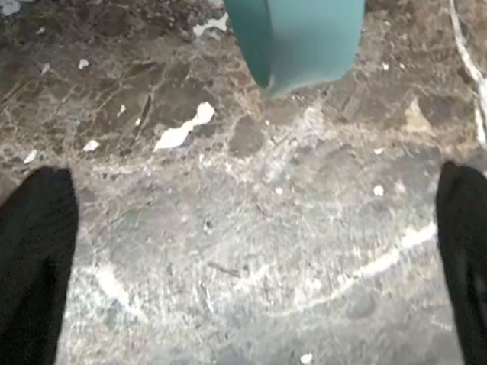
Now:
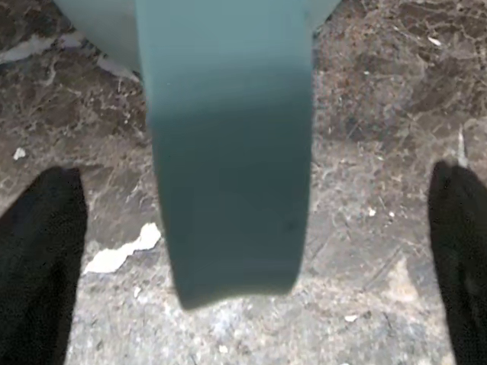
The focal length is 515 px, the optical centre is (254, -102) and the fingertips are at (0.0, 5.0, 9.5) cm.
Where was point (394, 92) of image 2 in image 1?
out of view
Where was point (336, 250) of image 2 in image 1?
[360, 101]
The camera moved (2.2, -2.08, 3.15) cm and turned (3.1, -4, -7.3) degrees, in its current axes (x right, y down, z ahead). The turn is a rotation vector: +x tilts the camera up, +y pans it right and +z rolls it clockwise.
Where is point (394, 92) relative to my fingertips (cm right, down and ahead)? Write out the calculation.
Same point in image 1: out of view, so can't triangulate
Depth ≈ 22.0 cm
Right of the camera ≈ 6.0 cm
Down from the camera ≈ 7.8 cm
Offset = (right, down, depth) - fingertips = (6.0, 7.8, 22.0) - (0.0, 5.0, 9.5) = (6.0, 2.8, 12.5) cm
Would closing now pinch that exact spot? no
